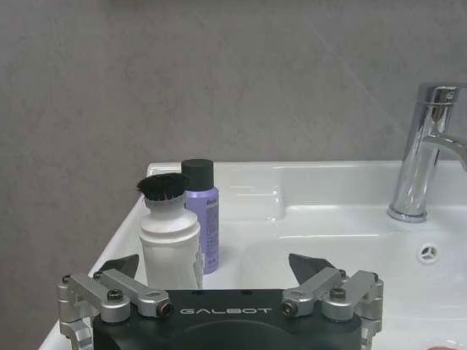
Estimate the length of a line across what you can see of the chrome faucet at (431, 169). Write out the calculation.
True span ≈ 18.9 cm
Endpoints: (418, 222), (454, 82)
Span in pixels = sqrt((454 - 418)^2 + (222 - 82)^2) = 145 px
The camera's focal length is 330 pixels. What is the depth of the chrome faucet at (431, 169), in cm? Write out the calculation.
Depth = focal length * true span / span in pixels = 330 * 18.9 / 145 = 43.0 cm
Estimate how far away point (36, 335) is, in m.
0.69
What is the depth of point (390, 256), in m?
0.43
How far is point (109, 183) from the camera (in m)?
0.56
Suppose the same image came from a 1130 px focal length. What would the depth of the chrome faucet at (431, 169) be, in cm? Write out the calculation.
Depth = focal length * true span / span in pixels = 1130 * 18.9 / 145 = 147.3 cm
